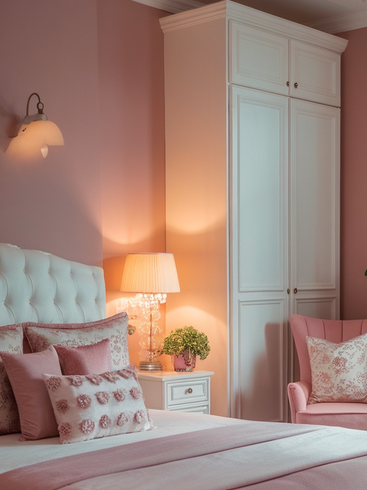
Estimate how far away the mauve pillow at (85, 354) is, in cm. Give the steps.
Edge pixels: (59, 362), (110, 355)
True size ≈ 21.9 cm
Size in the image = √((110 - 59)² + (362 - 355)²) = 51 px
Focal length ≈ 800 px
Depth = focal length · true size / size in the image = 800 · 21.9 / 51 = 343.5 cm
